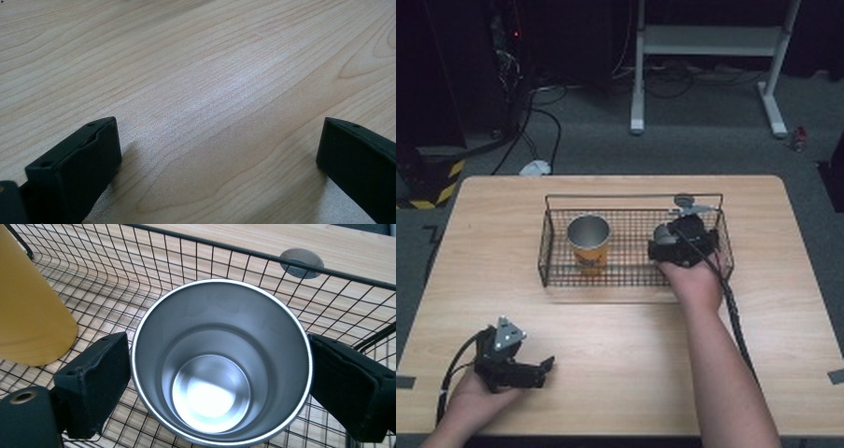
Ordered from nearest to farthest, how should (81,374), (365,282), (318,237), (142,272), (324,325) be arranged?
1. (81,374)
2. (365,282)
3. (324,325)
4. (142,272)
5. (318,237)

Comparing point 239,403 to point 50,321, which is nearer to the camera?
point 239,403

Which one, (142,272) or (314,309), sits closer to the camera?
(314,309)

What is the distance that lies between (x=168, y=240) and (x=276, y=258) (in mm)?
163

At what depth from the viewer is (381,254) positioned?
0.777 feet

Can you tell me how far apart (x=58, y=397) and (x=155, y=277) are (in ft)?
0.604

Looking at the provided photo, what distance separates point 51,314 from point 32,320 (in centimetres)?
1.7

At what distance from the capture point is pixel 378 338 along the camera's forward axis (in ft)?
0.507

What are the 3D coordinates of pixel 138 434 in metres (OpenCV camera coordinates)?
(-0.044, 0.074, 0.151)

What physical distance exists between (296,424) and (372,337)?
9.0 centimetres

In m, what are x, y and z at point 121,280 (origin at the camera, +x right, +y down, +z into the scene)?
(-0.084, -0.061, 0.224)

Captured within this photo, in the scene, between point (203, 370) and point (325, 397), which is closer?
point (325, 397)

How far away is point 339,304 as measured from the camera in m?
0.205

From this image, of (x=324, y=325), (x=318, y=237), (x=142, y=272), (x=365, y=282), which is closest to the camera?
(x=365, y=282)

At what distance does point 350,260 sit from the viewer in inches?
9.19

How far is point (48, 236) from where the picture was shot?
0.854ft

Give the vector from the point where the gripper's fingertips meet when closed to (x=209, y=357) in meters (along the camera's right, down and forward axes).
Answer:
(-0.001, 0.009, 0.028)

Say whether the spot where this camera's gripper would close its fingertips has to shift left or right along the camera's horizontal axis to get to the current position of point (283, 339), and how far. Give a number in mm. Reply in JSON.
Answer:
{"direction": "right", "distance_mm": 35}

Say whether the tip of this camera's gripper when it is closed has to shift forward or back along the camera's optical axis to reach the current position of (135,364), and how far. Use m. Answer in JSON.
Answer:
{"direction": "back", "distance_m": 0.034}

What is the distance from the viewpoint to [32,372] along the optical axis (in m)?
0.176

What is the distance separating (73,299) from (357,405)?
243mm

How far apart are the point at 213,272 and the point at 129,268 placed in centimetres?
9.5

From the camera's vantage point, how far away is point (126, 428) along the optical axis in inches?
6.06

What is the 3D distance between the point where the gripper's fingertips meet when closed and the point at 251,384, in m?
0.042

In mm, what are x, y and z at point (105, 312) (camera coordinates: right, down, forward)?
(-93, -24, 204)

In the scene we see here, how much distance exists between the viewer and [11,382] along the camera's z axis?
0.172m

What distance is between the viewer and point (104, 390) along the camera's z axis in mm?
69
